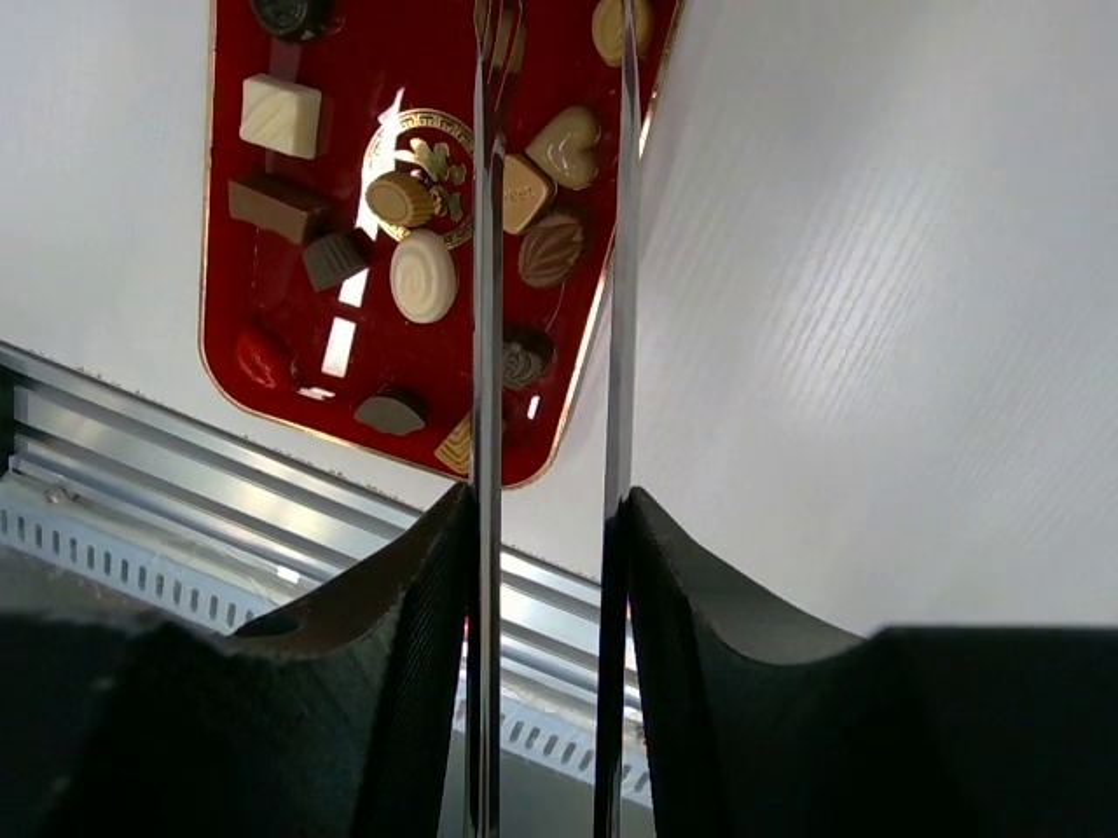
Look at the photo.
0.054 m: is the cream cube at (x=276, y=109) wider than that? No
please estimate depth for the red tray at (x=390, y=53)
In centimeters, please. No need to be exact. 26 cm
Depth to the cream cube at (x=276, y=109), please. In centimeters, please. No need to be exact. 26 cm
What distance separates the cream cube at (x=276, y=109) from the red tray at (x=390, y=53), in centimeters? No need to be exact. 5 cm
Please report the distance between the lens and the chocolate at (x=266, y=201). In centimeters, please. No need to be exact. 27 cm
